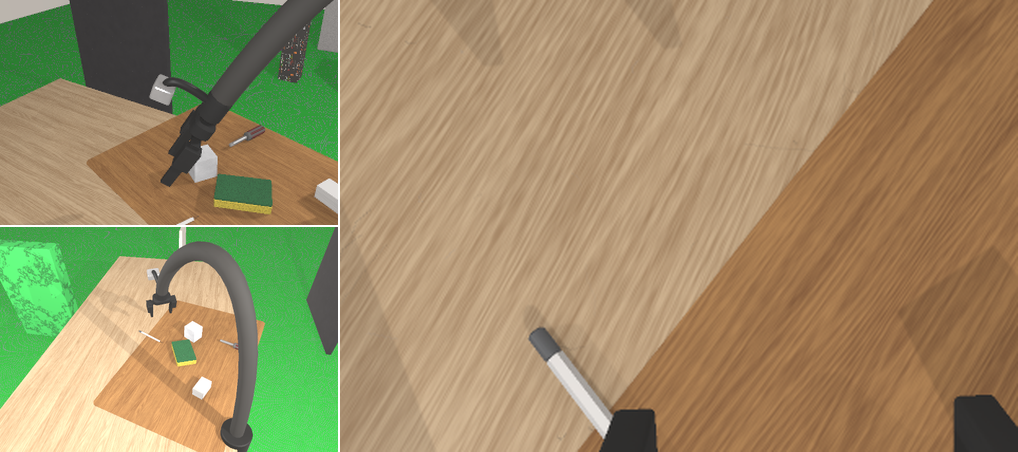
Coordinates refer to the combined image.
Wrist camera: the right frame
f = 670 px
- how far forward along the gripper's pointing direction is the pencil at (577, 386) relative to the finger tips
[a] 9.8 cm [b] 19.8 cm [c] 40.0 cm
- [a] 9.8 cm
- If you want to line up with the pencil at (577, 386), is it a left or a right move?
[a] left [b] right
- [a] left
